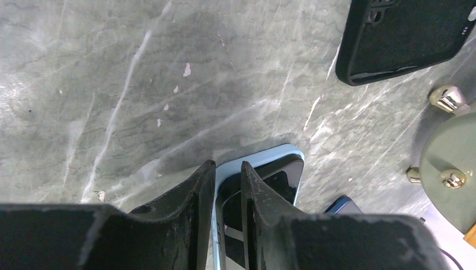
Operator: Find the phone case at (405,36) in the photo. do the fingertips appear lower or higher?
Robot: lower
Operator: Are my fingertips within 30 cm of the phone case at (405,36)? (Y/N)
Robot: Y
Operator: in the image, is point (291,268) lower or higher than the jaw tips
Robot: lower
